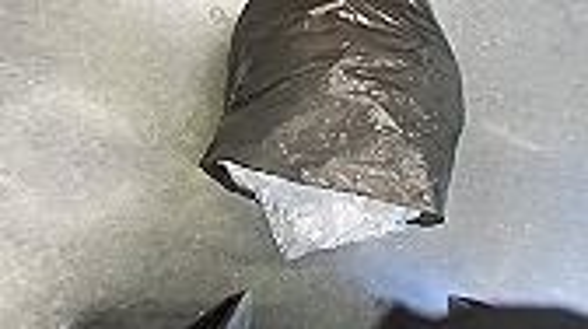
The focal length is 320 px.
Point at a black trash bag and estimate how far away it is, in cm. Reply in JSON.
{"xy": [334, 141], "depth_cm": 26.0}
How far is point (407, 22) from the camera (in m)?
0.298
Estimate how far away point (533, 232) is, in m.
0.811
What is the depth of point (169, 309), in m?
0.455
